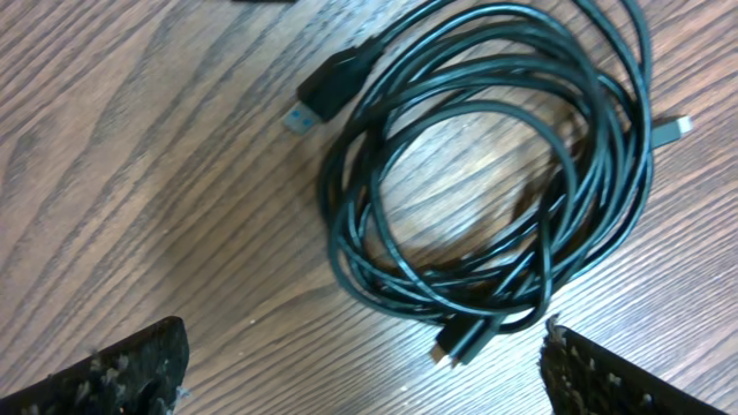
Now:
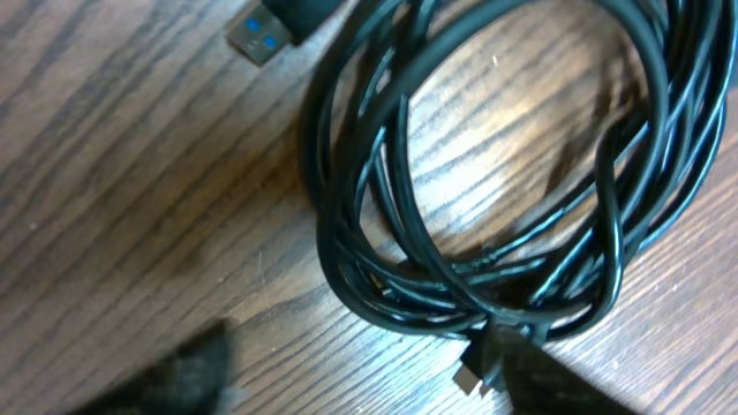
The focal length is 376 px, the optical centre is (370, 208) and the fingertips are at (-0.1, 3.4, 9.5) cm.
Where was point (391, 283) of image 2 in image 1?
[387, 282]
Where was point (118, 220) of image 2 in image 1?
[212, 229]
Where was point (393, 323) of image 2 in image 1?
[389, 310]
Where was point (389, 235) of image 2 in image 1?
[388, 247]
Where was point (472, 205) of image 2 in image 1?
[451, 228]
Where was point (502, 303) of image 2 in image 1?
[460, 299]
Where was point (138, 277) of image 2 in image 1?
[222, 266]
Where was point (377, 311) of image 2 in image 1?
[375, 299]
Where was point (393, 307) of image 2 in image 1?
[390, 298]
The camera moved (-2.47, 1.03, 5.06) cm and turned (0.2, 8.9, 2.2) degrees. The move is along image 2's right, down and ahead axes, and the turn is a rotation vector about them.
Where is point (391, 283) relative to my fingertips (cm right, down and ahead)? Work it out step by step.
Match in image 1: (387, 282)
Lens distortion: small
With the camera's turn undone = (387, 282) rotated by (-0.2, -8.9, -2.2) degrees = (331, 284)
Disparity in x = 331 − 391 = -60 px
Pixels from centre = 331 − 370 = -39 px
Depth = (focal length × move right − pixels from centre × move ahead) / disparity = (376 × (-2.47) − (-39) × 5.06) / (-60) = (-928.72 − (-197.34)) / (-60) = -731.38 / (-60) = 12.2 cm
Right of the camera = (x − centre x) × depth / focal length = (391 − 370) × 12.2 / 376 = 0.7 cm
Down from the camera = (y − centre y) × depth / focal length = (283 − 208) × 12.2 / 376 = 2.4 cm
Offset = (right, down, depth) − fingertips = (0.7, 2.4, 12.2) − (-0.1, 3.4, 9.5) = (0.8, -1.0, 2.7) cm
Is that point where the fingertips would close? no
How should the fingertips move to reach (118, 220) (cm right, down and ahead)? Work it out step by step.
Match in image 1: (212, 229)
Lens distortion: small
With the camera's turn undone = (212, 229) rotated by (-0.2, -8.9, -2.2) degrees = (139, 240)
Disparity in x = 139 − 118 = 21 px
Pixels from centre = 139 − 370 = -231 px
Depth = (focal length × move right − pixels from centre × move ahead) / disparity = (376 × (-2.47) − (-231) × 5.06) / 21 = (-928.72 − (-1168.86)) / 21 = 240.14 / 21 = 11.4 cm
Right of the camera = (x − centre x) × depth / focal length = (118 − 370) × 11.4 / 376 = -7.6 cm
Down from the camera = (y − centre y) × depth / focal length = (220 − 208) × 11.4 / 376 = 0.4 cm
Offset = (right, down, depth) − fingertips = (-7.6, 0.4, 11.4) − (-0.1, 3.4, 9.5) = (-7.5, -3.0, 1.9) cm
Is that point where the fingertips would close? no
